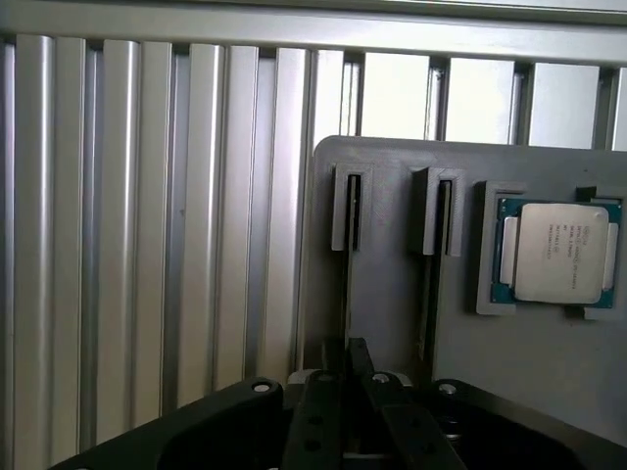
What's the z-distance of the processor chip at x=558, y=253 from the camera?
Options: 8.5 centimetres | 30.6 centimetres | 16.2 centimetres | 4.5 centimetres
16.2 centimetres
For this image, determine the depth of the ram at x=350, y=265.
Options: 15.8 centimetres | 7.8 centimetres
15.8 centimetres
distance from camera to the point at x=241, y=91?
Options: 18.2 centimetres | 9.2 centimetres
18.2 centimetres
How far away does the grey holder at x=392, y=295 sit from the point where this was shot?
Options: 17.7 centimetres | 26.1 centimetres
17.7 centimetres
Seen from the camera, which is farther off, the point at x=325, y=394 or the point at x=45, y=171?
Options: the point at x=325, y=394 | the point at x=45, y=171
the point at x=45, y=171
More than 40 centimetres between the camera and the point at x=265, y=78?
Options: Yes | No
No
For this image, determine the depth of the point at x=481, y=345.
Options: 17.8 centimetres | 26.4 centimetres
17.8 centimetres
